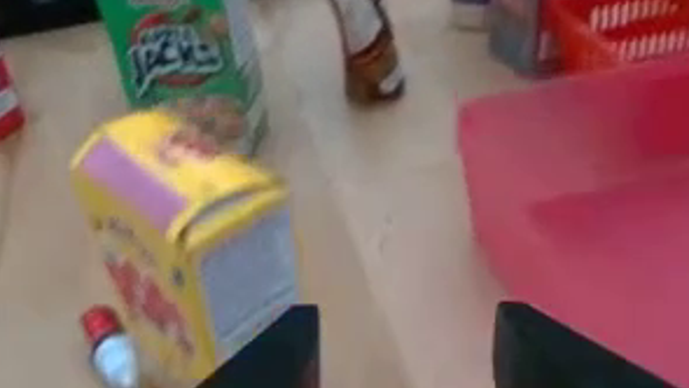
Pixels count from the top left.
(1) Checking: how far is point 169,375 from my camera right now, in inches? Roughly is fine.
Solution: approx. 11 inches
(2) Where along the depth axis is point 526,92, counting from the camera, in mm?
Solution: approx. 372 millimeters
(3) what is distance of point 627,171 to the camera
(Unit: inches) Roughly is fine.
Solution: approx. 16 inches
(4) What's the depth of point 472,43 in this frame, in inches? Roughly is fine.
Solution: approx. 22 inches
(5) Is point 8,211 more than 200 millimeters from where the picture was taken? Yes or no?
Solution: yes
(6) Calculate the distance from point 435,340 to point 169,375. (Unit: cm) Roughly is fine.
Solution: approx. 12 centimeters
